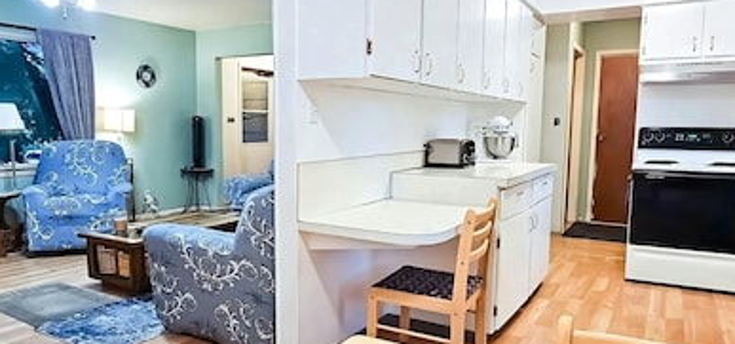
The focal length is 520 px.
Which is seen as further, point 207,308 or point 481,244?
point 207,308

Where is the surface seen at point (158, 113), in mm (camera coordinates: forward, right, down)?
(6277, -2594, -729)

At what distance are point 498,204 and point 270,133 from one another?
5.51 metres

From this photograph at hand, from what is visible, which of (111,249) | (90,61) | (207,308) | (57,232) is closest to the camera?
(207,308)

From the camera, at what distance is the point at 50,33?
5.01 meters

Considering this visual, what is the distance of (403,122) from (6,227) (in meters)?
3.87

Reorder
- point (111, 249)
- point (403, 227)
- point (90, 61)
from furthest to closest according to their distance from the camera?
point (90, 61), point (111, 249), point (403, 227)

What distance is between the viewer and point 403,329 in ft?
8.19

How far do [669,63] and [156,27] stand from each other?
17.6 ft

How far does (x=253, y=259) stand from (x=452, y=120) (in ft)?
6.48

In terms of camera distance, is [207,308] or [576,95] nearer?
[207,308]

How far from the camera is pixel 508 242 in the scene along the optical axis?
9.35 ft

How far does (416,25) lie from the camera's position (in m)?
2.39

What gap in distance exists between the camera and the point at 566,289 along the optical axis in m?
3.85

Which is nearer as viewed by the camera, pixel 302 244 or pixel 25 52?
pixel 302 244

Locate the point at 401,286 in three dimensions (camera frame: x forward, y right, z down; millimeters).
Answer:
(2319, 143, 496)

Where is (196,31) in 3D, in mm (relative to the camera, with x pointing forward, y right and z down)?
(6652, -2252, -1845)

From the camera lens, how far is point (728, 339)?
3070 millimetres

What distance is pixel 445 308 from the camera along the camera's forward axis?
215cm

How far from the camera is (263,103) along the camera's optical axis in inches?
297

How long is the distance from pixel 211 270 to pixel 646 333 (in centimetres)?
245

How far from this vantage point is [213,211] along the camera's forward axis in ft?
22.1

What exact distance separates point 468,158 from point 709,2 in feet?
7.66
